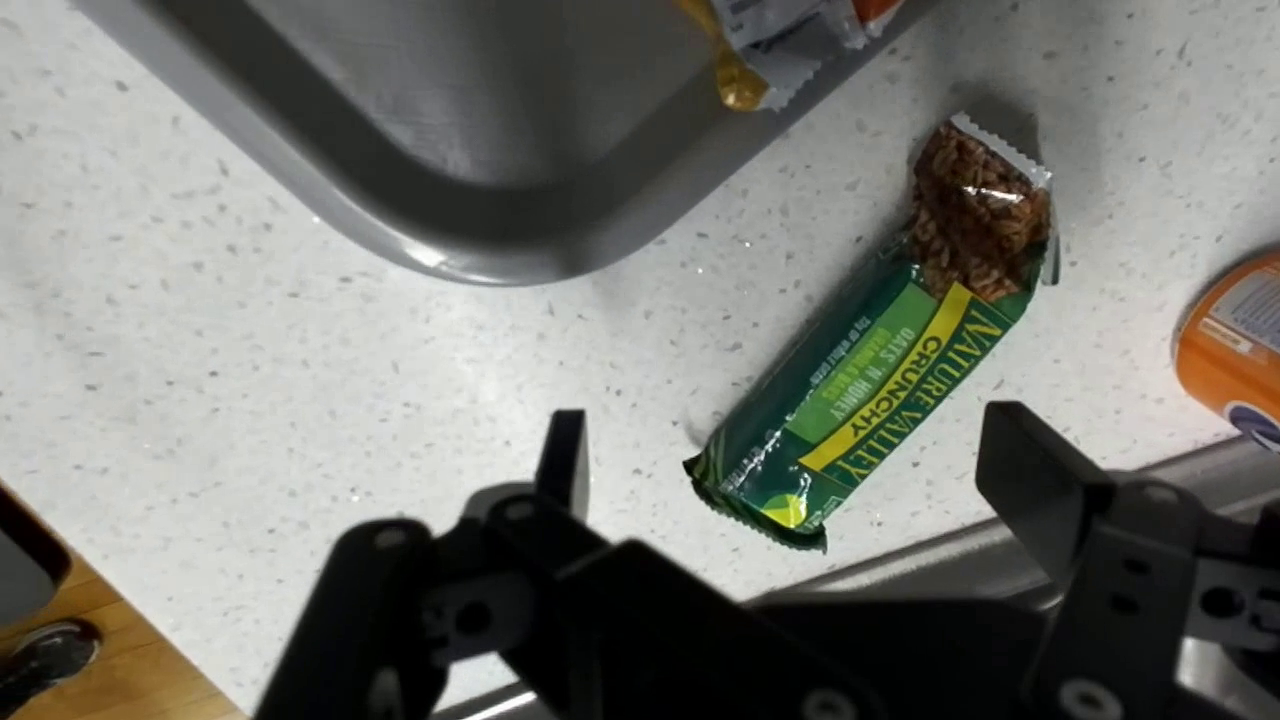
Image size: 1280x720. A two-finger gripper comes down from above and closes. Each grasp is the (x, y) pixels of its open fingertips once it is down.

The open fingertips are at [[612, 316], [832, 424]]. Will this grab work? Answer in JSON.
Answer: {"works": false, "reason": "finger_hits_object"}

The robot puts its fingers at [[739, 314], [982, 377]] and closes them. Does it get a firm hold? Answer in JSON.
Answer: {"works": true}

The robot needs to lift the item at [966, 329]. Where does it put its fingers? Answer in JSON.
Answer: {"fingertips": [[757, 294], [952, 408]]}

